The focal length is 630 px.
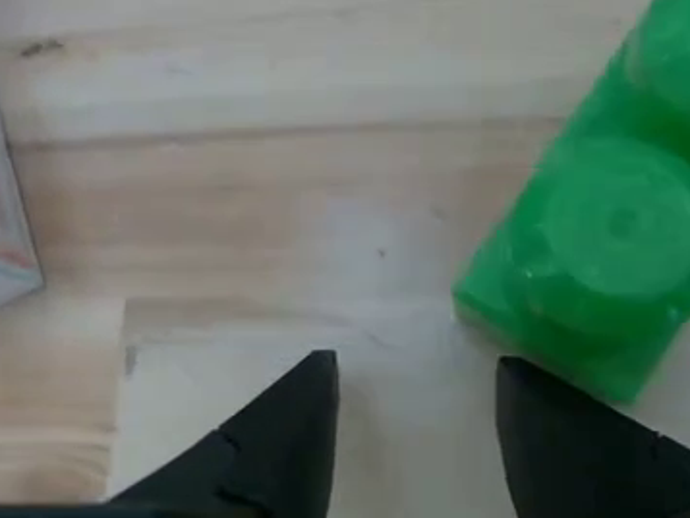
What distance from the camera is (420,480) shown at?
110mm

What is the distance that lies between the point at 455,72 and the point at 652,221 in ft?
0.195

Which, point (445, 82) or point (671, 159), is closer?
point (671, 159)

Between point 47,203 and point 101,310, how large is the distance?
0.092ft

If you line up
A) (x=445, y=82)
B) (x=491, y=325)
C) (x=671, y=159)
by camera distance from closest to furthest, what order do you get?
(x=671, y=159), (x=491, y=325), (x=445, y=82)

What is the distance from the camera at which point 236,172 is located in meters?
0.130

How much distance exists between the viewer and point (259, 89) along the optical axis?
0.134 m

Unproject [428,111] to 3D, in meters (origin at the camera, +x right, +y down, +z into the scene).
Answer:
(0.017, -0.029, 0.125)

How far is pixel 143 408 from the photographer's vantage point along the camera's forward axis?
0.123m

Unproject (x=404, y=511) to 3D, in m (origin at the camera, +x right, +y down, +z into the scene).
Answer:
(0.011, 0.044, 0.109)

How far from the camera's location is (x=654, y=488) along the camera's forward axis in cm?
6.1

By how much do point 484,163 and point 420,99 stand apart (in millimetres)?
19

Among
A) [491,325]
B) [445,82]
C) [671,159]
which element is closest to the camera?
[671,159]

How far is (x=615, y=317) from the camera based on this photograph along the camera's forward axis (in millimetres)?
81

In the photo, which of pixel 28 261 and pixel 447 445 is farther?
pixel 28 261

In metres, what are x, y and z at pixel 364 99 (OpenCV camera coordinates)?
(0.004, -0.032, 0.128)

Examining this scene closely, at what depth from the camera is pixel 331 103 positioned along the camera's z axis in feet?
0.425

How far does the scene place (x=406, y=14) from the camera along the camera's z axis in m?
0.131

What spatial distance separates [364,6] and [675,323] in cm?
8.9

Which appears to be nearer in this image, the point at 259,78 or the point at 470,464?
the point at 470,464

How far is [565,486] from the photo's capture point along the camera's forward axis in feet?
0.250

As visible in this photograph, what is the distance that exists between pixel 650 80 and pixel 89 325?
110 mm
